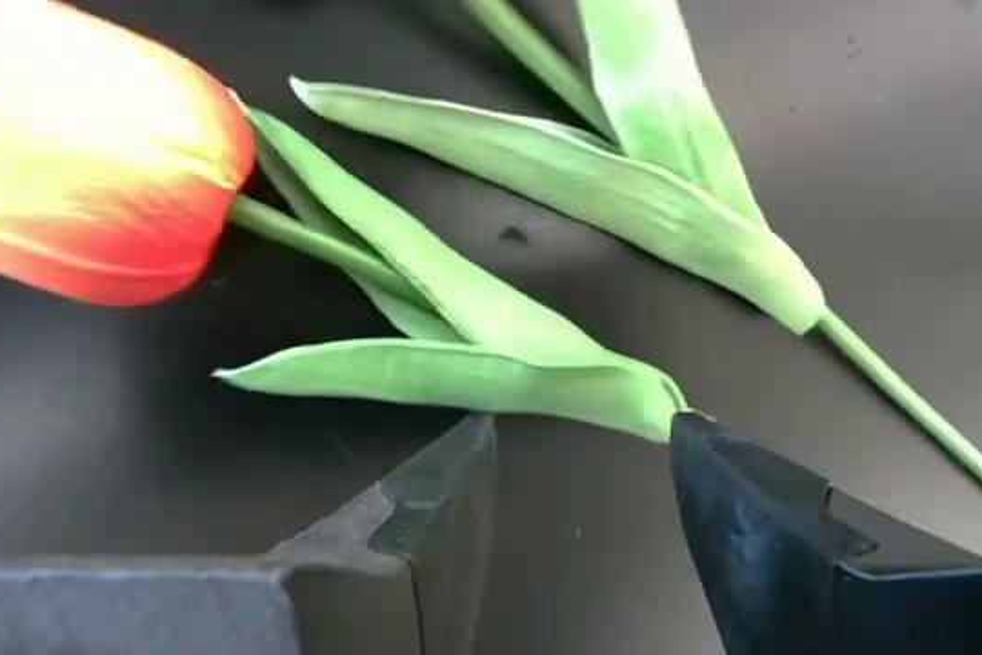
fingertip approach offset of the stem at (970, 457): 4.8 cm.
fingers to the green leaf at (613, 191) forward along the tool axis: 1.5 cm.
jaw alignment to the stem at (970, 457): 11.4 cm right; 3.5 cm down.
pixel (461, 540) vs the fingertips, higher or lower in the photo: Lower.
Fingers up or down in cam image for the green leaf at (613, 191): Up.
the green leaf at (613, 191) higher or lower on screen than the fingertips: Higher.
